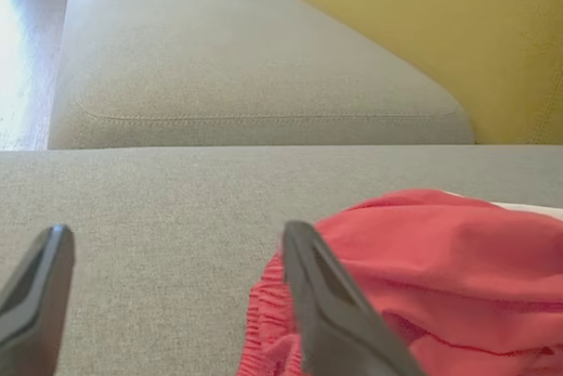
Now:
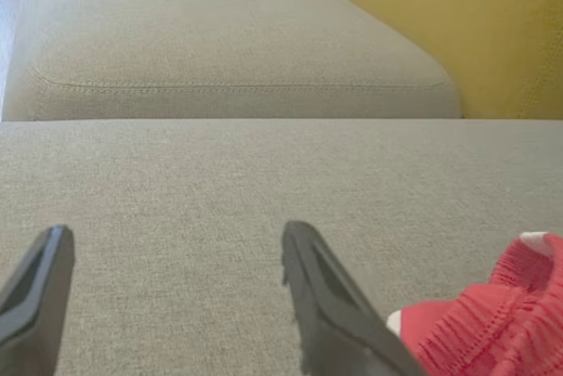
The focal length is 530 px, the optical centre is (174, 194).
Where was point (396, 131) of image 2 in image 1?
[403, 155]
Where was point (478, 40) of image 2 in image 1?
[487, 72]
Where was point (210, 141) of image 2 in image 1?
[235, 164]
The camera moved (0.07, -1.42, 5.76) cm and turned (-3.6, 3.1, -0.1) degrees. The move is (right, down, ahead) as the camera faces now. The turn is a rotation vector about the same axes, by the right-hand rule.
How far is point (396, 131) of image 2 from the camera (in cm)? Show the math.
Same point in image 1: (403, 155)
Lens distortion: small
With the camera's turn undone = (403, 155) rotated by (3.6, -3.1, 0.1) degrees = (371, 123)
Disparity in x = 371 − 396 = -25 px
Pixels from centre = 371 − 174 = 197 px
Depth = (focal length × move right − pixels from centre × move ahead) ÷ disparity = (530 × 0.07 − 197 × 5.76) ÷ (-25) = (37.1 − 1134.72) ÷ (-25) = -1097.62 ÷ (-25) = 43.9 cm
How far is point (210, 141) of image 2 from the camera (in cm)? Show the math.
Same point in image 1: (235, 164)
Lens distortion: small
With the camera's turn undone = (235, 164) rotated by (3.6, -3.1, 0.1) degrees = (206, 131)
Disparity in y = 131 − 141 = -10 px
Pixels from centre = 131 − 194 = -63 px
Depth = (focal length × move down − pixels from centre × move ahead) ÷ disparity = (530 × (-1.42) − (-63) × 5.76) ÷ (-10) = (-752.6 − (-362.88)) ÷ (-10) = -389.72 ÷ (-10) = 39.0 cm
